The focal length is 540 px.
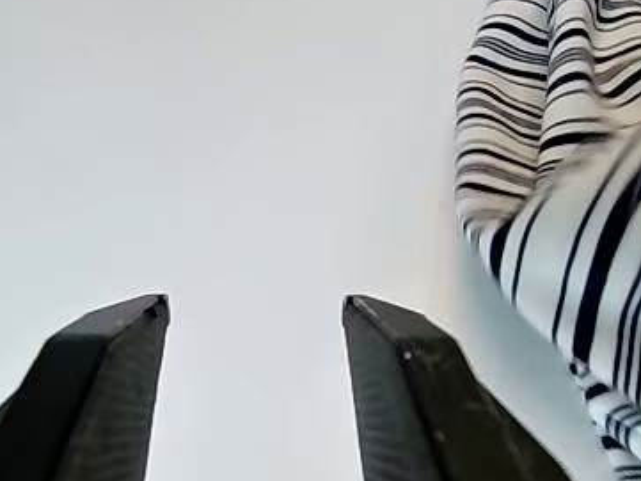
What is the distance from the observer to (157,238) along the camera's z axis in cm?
20.0

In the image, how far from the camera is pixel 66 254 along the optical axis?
0.205m

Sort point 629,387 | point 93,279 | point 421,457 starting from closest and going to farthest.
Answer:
point 421,457 → point 629,387 → point 93,279

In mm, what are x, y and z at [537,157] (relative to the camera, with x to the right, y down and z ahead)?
(69, -26, 182)

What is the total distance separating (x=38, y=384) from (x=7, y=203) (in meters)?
0.207

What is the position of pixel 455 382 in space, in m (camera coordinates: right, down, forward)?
(0.017, 0.018, 0.067)

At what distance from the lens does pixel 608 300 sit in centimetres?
12.5

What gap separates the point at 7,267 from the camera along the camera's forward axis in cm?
20.8

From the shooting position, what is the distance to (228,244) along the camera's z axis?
191 mm

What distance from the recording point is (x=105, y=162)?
23.7cm

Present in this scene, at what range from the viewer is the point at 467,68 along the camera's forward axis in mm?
218

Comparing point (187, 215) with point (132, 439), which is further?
point (187, 215)

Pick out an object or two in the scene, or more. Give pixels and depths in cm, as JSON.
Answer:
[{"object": "shirt", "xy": [624, 100], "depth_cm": 19.0}]

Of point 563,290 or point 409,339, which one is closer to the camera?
point 409,339

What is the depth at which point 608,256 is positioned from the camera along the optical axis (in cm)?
12.5

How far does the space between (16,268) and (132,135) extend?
7.9 centimetres

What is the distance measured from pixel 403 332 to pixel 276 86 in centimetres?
18.9

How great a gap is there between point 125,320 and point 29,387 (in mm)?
18
